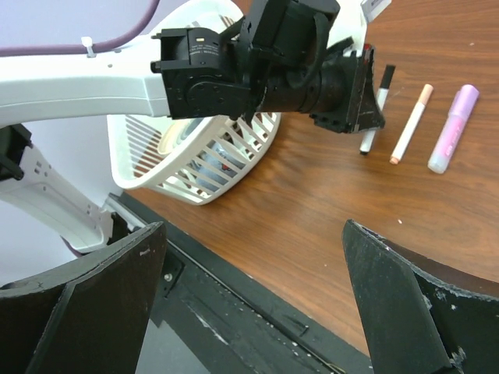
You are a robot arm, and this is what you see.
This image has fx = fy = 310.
Question: Looking at this image, would you say the white basket at x=199, y=167 sits within 0.2 meters of the gripper's fingertips in a direct line? Format: JSON
Answer: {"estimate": false}

Question: If the white basket at x=199, y=167 were slid to the white pen at x=419, y=107, which way would it move in the image, down or up? Format: JSON
Answer: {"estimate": "up"}

Question: In terms of the image's left and right, which way does the white pen at x=419, y=107 go to reach the white basket at x=199, y=167? Format: JSON
Answer: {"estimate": "left"}

Question: What displacement of the white basket at x=199, y=167, in camera-frame left/right, up/down and forward/back, would make it coincide with the pink pen at x=466, y=97? [metres] Use signs: + is right and down and forward. Format: JSON
Answer: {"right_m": 0.353, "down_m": -0.076, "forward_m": -0.135}

